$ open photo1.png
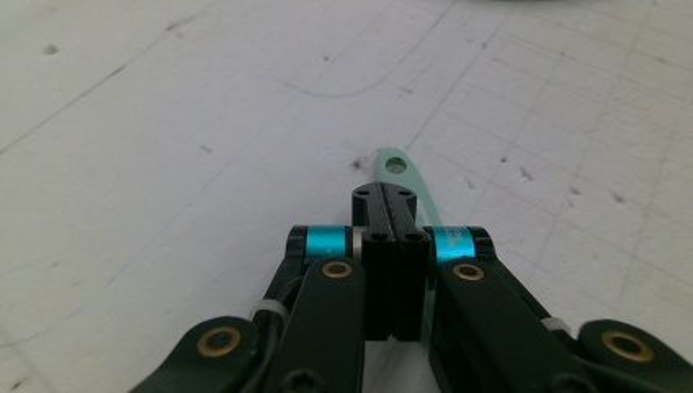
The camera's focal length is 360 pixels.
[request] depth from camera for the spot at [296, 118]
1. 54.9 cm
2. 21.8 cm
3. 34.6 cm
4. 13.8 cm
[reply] 4
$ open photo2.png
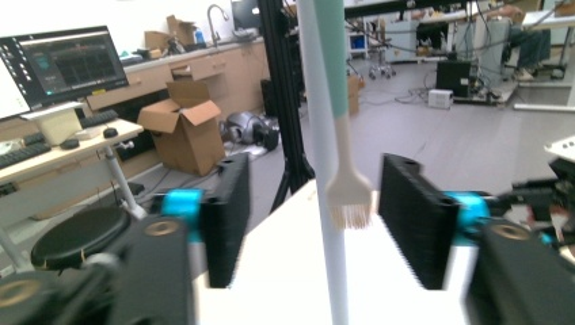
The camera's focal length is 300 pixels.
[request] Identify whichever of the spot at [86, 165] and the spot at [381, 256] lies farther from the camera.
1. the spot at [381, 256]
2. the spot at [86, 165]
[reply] 2
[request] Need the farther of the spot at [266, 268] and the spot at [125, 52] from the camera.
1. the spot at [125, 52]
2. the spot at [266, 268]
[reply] 1
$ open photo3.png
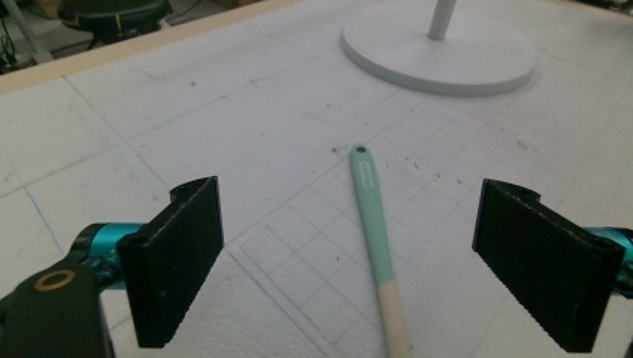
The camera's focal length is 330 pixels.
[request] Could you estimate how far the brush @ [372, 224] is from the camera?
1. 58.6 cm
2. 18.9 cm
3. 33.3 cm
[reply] 2
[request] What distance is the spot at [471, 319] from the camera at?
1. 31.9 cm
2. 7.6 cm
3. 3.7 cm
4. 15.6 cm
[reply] 4
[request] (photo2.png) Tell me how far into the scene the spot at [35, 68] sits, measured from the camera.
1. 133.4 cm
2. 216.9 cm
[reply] 1
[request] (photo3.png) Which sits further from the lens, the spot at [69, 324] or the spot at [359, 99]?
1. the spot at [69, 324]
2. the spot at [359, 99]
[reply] 2
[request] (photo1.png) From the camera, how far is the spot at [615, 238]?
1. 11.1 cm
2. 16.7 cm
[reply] 1
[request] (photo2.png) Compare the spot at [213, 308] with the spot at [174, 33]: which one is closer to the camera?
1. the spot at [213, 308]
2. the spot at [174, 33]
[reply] 1
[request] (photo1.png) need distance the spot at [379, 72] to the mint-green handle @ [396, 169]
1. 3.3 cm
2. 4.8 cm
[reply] 2
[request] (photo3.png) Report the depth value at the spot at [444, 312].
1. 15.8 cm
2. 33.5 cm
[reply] 1
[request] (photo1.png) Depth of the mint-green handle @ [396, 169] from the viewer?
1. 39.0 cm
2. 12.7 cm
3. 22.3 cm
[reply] 2
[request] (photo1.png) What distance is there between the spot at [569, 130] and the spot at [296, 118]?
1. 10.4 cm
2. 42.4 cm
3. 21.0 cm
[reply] 1
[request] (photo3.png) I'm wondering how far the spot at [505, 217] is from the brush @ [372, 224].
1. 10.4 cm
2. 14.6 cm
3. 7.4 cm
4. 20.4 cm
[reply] 1
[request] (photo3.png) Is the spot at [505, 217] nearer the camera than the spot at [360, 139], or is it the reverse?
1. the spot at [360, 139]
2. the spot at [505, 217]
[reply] 2
